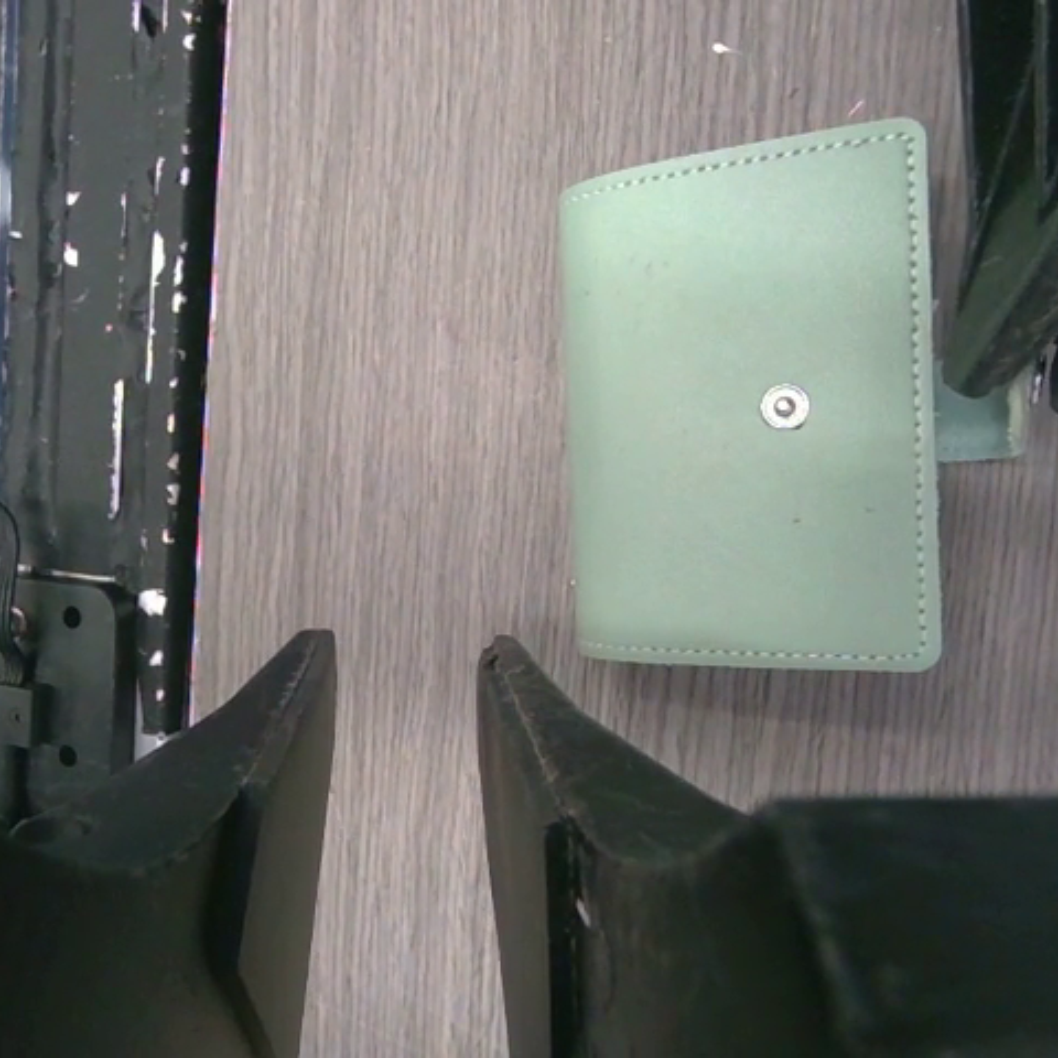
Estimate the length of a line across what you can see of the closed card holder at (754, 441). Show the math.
Actual size ≈ 10.3 cm
Edges: (779, 139), (808, 669)
Size in the image = sqrt((808 - 779)^2 + (669 - 139)^2) = 531 px
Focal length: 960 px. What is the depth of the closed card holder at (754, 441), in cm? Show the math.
Distance = focal length * actual size / size in the image = 960 * 10.3 / 531 = 18.6 cm
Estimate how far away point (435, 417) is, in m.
0.241
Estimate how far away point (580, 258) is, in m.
0.200
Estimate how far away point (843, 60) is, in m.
0.207
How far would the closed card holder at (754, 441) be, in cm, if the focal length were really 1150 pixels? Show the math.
Distance = focal length * actual size / size in the image = 1150 * 10.3 / 531 = 22.3 cm
